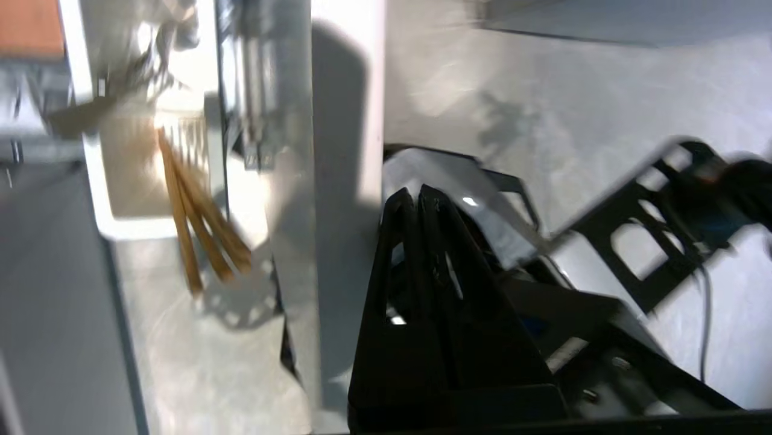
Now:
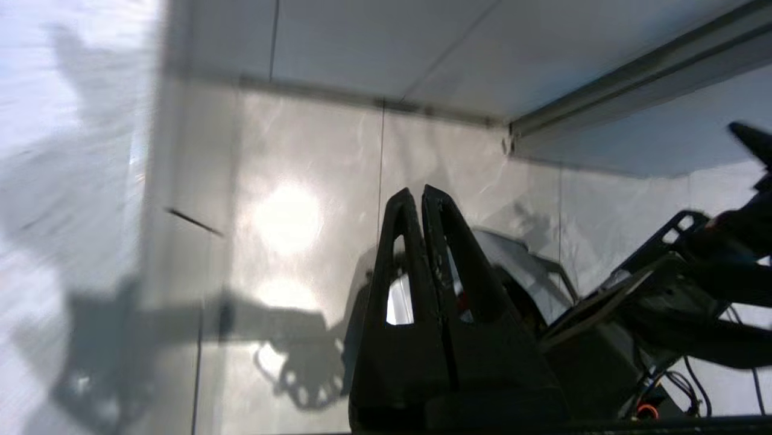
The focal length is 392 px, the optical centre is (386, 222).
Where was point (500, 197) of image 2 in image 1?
[463, 82]
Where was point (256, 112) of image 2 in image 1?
out of view
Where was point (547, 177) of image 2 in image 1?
[527, 51]
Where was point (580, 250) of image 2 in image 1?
[556, 143]
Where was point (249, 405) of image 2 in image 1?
[175, 329]
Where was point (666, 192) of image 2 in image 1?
[680, 63]
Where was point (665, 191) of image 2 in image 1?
[674, 65]
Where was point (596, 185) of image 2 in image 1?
[589, 60]
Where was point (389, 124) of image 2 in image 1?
out of view
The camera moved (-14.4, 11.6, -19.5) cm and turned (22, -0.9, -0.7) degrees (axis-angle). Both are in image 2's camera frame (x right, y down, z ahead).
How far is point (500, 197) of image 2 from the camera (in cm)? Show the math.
Match in image 1: (463, 82)
Lens distortion: small
Without the rotation = (463, 82) rotated by (-22, 0.9, 0.7) degrees = (466, 239)
Disparity in y = 239 - 197 = 42 px
Pixels from centre = 239 - 222 = 17 px
Depth = (focal length * move down - pixels from centre * move ahead) / disparity = (392 * 11.6 - 17 * (-19.5)) / 42 = (4547.2 - (-331.5)) / 42 = 4878.7 / 42 = 116.2 cm
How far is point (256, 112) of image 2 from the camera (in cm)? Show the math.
Match in image 1: out of view, so can't triangulate
Depth by eye ~ 99.5 cm
